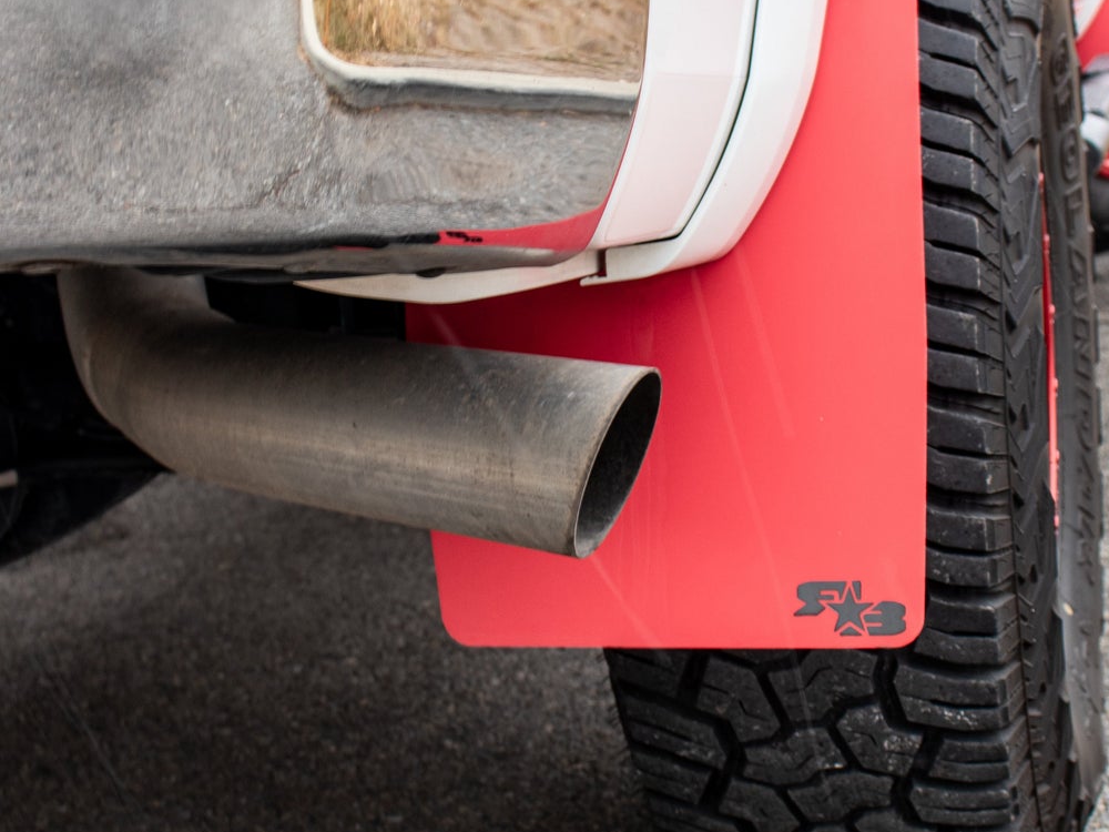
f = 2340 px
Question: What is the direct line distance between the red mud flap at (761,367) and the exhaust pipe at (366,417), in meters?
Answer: Roughly 0.315 m in a straight line.

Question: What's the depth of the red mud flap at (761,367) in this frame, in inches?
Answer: 70.0 in, roughly.

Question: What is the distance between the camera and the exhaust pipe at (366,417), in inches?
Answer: Approximately 64.7 in.

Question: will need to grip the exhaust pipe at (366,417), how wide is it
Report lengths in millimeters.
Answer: Best guess: 121 mm.

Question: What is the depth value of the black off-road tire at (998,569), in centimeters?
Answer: 182.9 cm, roughly.

